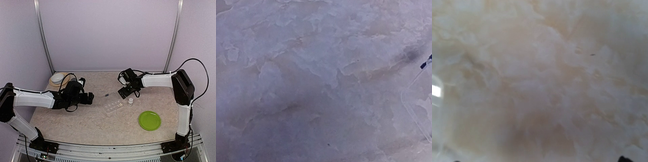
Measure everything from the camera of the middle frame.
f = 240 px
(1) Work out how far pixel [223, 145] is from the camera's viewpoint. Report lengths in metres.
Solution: Looks like 0.210 metres.
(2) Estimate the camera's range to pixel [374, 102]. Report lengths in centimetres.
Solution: Depth: 23.2 centimetres.
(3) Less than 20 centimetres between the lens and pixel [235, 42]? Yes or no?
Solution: no
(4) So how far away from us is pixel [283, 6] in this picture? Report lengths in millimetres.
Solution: Roughly 279 millimetres from the viewpoint.
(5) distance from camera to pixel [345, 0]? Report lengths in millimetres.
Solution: Roughly 286 millimetres.
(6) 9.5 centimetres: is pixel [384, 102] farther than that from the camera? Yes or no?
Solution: yes
